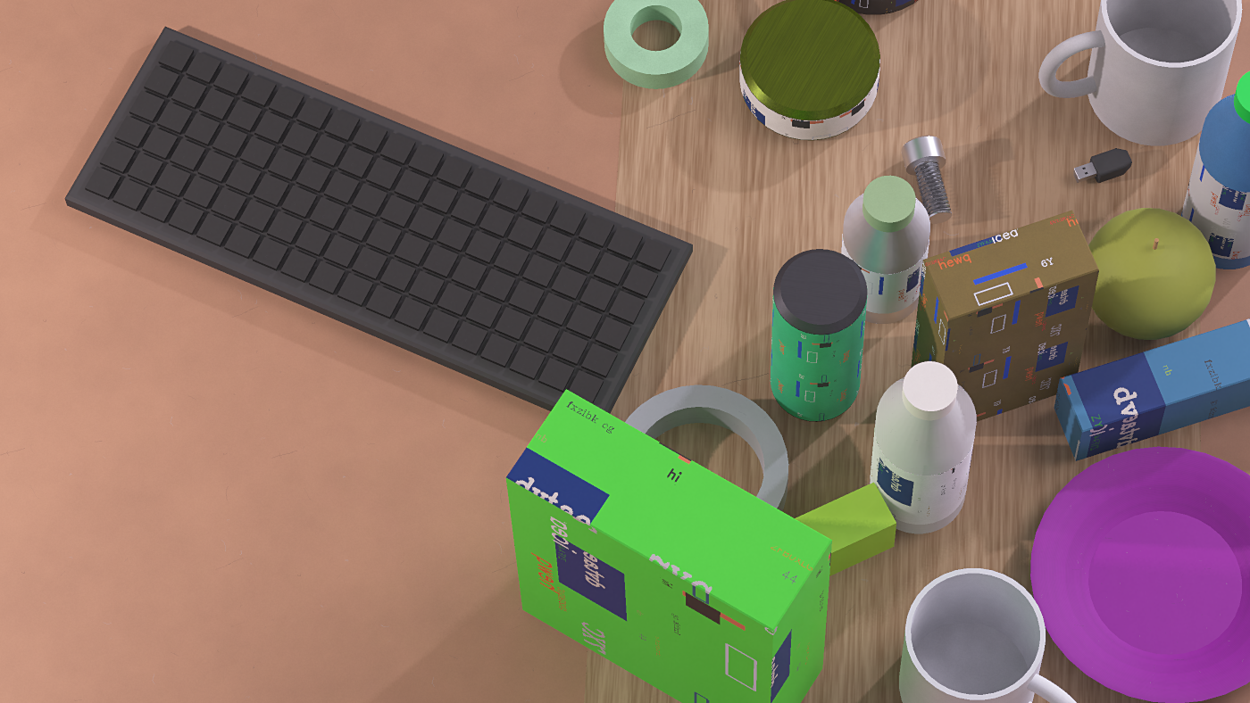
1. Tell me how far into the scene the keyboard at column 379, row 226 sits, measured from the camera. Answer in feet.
7.9
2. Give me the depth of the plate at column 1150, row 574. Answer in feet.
7.6
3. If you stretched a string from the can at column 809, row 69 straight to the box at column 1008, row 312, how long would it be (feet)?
0.9
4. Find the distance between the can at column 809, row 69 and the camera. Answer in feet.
7.9
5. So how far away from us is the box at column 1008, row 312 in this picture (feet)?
7.3
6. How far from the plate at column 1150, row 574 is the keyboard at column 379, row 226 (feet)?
1.6
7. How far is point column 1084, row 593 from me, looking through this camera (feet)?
7.6
